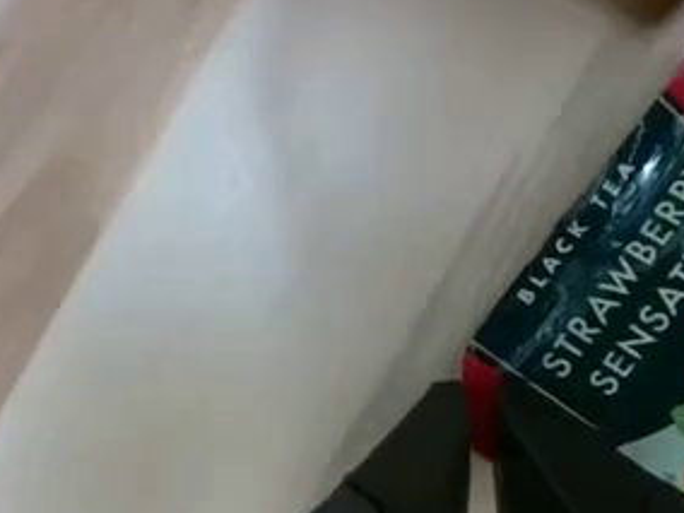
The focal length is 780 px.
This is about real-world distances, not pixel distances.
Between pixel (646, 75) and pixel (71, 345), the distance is 2.9 inches.
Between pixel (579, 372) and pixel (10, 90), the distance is 2.9 inches.
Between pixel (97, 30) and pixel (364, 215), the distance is 1.4 inches.
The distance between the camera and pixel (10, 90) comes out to 3.7 inches.
